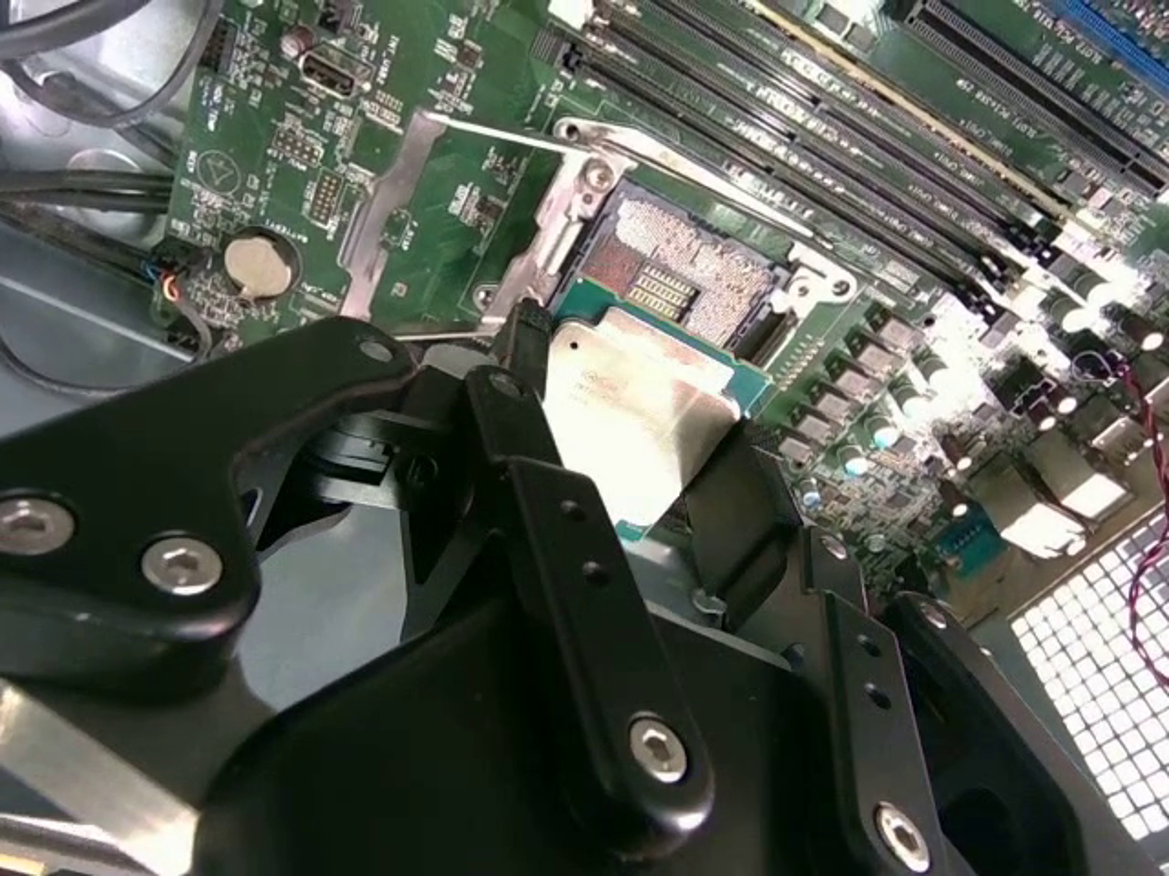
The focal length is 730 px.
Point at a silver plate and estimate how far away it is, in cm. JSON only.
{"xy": [640, 415], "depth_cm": 15.0}
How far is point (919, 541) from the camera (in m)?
0.282
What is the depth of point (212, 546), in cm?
6.6
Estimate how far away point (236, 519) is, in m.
0.070
